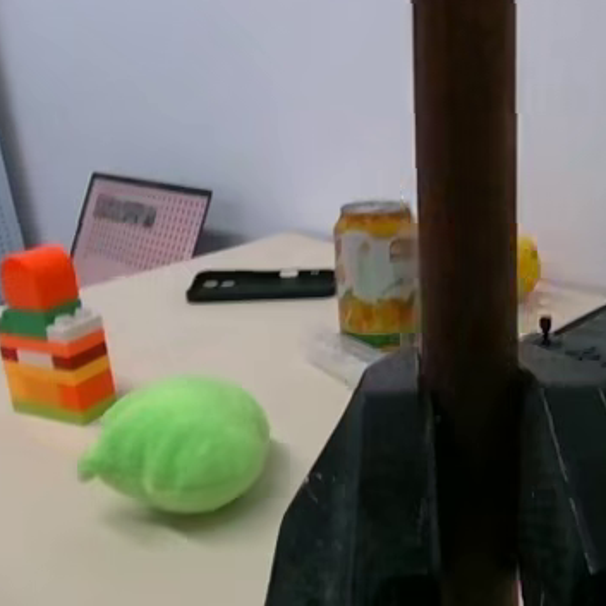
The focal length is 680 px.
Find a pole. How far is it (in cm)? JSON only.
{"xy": [462, 239], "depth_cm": 7.7}
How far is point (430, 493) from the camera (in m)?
0.064
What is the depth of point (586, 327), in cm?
49.7
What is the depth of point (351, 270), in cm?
50.3
